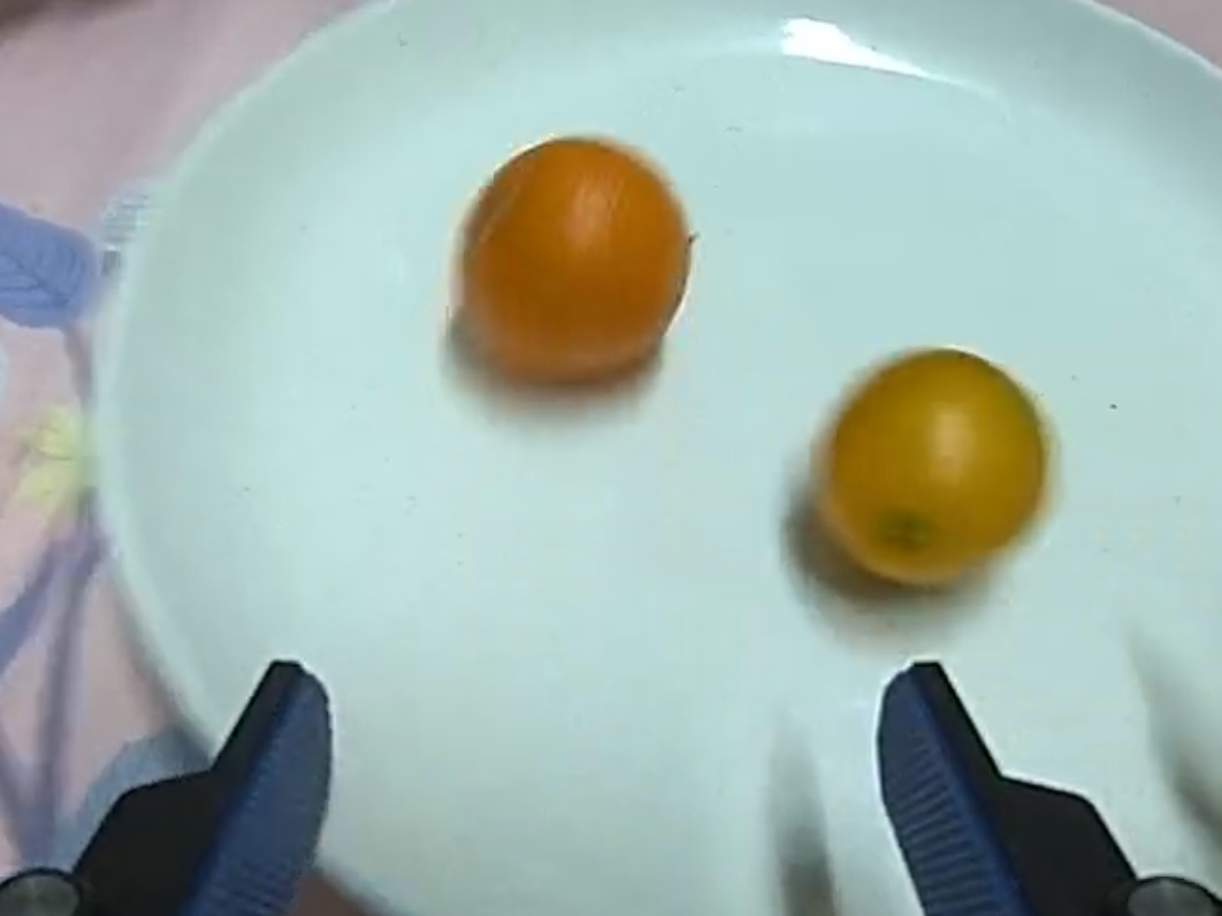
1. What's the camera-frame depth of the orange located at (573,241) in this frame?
Estimated at 184 mm.
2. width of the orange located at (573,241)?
Maybe 38 mm.
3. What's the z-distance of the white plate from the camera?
The depth is 164 mm.
